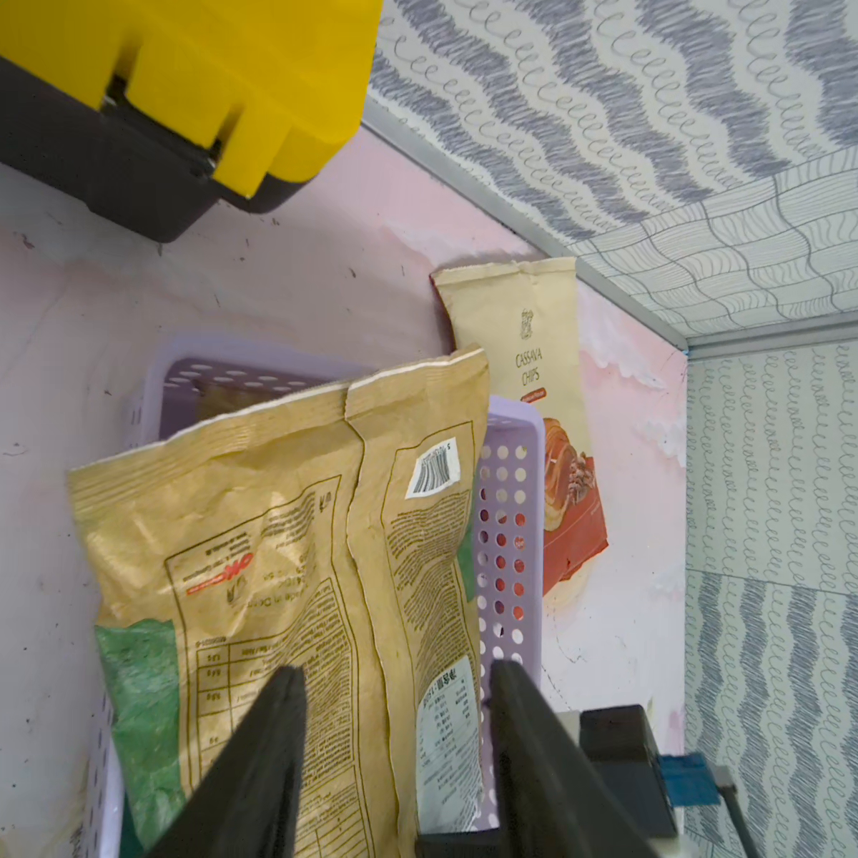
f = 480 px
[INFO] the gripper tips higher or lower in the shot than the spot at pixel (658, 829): higher
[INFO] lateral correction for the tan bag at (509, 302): right
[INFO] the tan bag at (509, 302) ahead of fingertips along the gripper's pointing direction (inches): 14
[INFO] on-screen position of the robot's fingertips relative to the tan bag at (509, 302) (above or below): below
